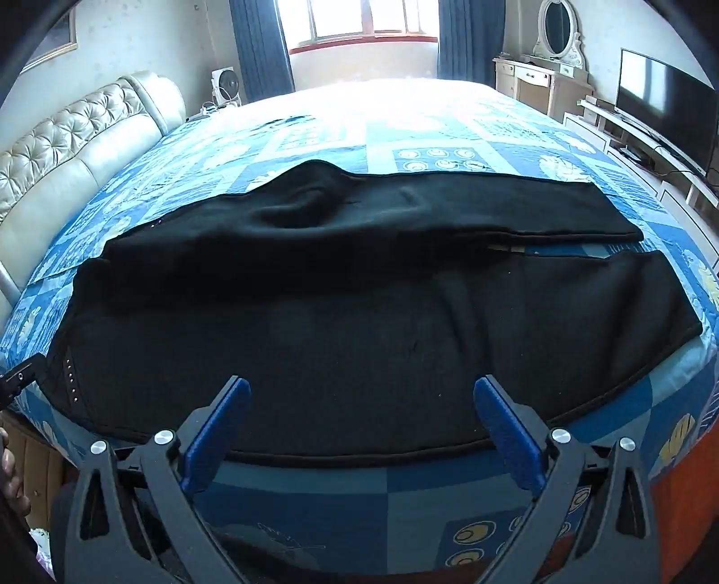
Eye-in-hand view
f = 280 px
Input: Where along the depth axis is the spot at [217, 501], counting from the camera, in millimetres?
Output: 120 millimetres
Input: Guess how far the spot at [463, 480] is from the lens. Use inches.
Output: 4.8 inches
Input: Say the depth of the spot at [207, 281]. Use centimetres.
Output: 22.5 centimetres
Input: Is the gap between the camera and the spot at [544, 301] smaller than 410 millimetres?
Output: yes
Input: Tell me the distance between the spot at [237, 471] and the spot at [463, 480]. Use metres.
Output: 0.133 metres
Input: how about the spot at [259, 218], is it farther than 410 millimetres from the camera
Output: no
